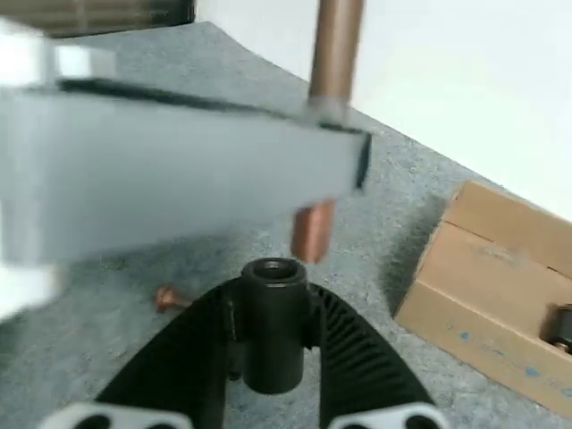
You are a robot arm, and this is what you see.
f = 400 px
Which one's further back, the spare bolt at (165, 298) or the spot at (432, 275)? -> The spot at (432, 275).
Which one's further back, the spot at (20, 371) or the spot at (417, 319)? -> The spot at (417, 319).
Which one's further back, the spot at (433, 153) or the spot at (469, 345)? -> The spot at (433, 153).
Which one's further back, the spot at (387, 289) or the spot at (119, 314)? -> The spot at (387, 289).
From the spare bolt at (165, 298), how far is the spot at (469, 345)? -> 209 mm.
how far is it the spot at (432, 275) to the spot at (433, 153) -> 229 mm.
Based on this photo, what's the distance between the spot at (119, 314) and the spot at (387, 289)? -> 201 mm.
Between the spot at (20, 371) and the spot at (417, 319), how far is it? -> 253 mm.
